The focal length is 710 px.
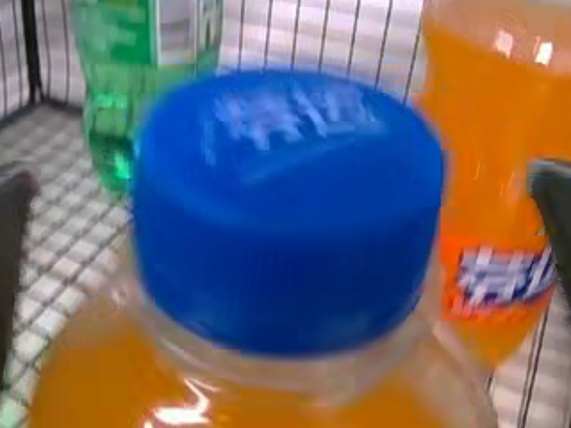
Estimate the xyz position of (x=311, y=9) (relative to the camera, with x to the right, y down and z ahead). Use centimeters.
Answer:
(1.7, -13.6, 46.4)

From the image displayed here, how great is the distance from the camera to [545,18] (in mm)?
184

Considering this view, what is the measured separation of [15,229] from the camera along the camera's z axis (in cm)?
8.8

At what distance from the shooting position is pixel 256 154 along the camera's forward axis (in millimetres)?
69

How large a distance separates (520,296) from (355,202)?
0.186 m

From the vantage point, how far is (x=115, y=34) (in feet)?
0.865

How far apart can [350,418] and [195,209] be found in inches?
1.18

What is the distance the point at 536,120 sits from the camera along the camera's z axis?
0.194 m

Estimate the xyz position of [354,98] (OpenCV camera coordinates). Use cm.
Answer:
(0.7, -1.3, 8.0)

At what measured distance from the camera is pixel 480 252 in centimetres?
22.5

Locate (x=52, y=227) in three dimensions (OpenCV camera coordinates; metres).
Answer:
(-0.101, 0.006, 0.296)

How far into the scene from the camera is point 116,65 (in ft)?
0.885

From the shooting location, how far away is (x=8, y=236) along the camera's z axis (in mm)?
86

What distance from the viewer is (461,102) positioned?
0.197 m
